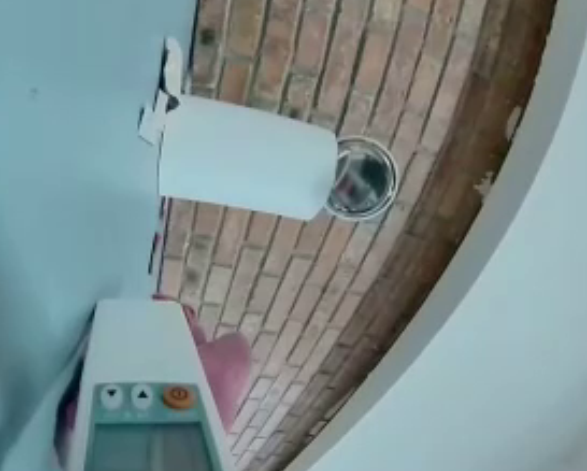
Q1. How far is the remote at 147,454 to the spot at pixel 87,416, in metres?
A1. About 0.024 metres

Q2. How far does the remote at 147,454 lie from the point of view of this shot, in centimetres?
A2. About 7.5 centimetres

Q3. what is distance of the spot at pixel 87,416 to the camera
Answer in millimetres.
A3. About 77 millimetres

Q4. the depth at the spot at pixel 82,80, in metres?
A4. About 0.107 metres

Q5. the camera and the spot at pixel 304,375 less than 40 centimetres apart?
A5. No

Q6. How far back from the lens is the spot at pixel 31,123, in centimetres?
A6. About 7.3 centimetres

